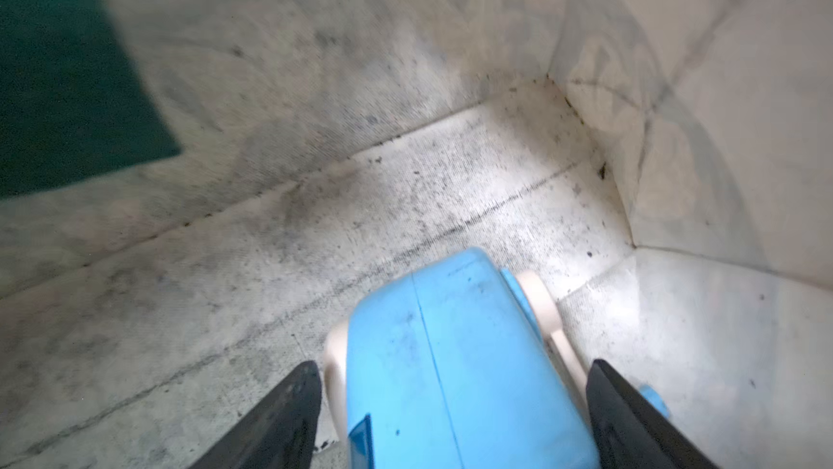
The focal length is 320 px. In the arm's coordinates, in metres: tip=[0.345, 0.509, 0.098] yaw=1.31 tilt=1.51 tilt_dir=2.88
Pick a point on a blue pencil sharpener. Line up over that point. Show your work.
Blue pencil sharpener: pixel (460, 372)
Spot straight below the gripper: (458, 390)
Error right in the picture ~ 0.001 m
Error up in the picture ~ 0.001 m
Picture right, in the arm's axes = (cos(yaw), sin(yaw)) = (cos(1.31), sin(1.31)) = (0.258, 0.966)
Picture up, in the arm's axes = (-sin(yaw), cos(yaw)) = (-0.966, 0.258)
Move = error right * picture right + error up * picture up = 0.001 * (0.258, 0.966) + 0.001 * (-0.966, 0.258) = (-0.001, 0.001) m
Target = tip + move = (0.345, 0.509) + (-0.001, 0.001) = (0.344, 0.510) m
Distance to move = sqrt((-0.001)**2 + 0.001**2) = 0.001 m
Already lined up (within 0.02 m)? 0.001 < 0.02, so yes
